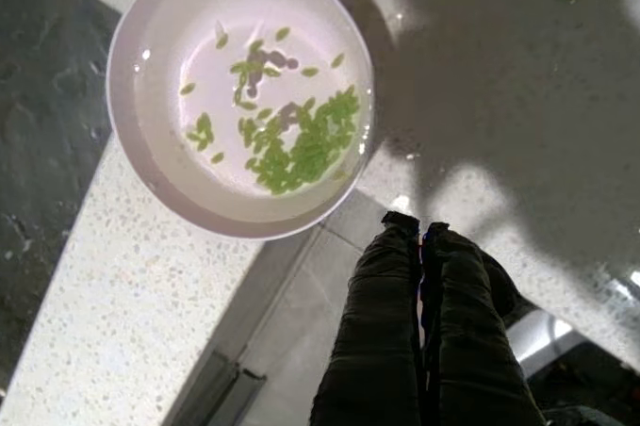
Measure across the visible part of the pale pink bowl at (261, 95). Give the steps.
Real size ≈ 12.3 cm
Edge pixels: (107, 82), (373, 105)
Size in pixels = √((373 − 107)² + (105 − 82)²) = 267 px
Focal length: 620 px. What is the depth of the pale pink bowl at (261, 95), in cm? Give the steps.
Distance from the camera = focal length × real size / size in pixels = 620 × 12.3 / 267 = 28.6 cm
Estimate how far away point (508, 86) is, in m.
0.281
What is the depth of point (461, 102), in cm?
28.7
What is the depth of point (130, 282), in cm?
35.1
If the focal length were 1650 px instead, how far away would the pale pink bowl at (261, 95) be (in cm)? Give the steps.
Distance from the camera = focal length × real size / size in pixels = 1650 × 12.3 / 267 = 76.0 cm
